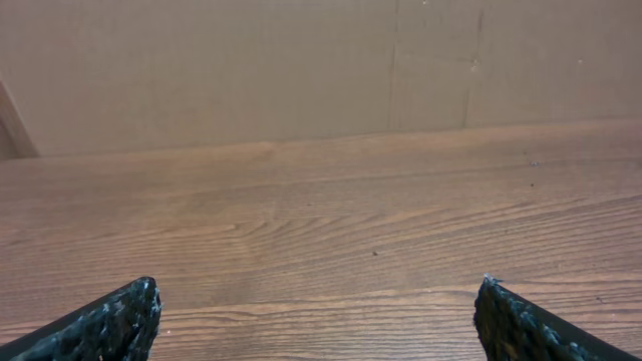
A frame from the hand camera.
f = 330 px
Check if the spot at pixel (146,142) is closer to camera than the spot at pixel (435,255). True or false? false
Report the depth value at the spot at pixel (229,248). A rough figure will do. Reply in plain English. The estimated depth of the spot at pixel (229,248) from the camera is 37 cm.
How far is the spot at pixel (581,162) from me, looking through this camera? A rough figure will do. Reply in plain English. The distance from the camera to the spot at pixel (581,162) is 49 cm.
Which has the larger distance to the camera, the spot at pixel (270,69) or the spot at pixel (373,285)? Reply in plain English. Of the spot at pixel (270,69) and the spot at pixel (373,285), the one with the larger depth is the spot at pixel (270,69).
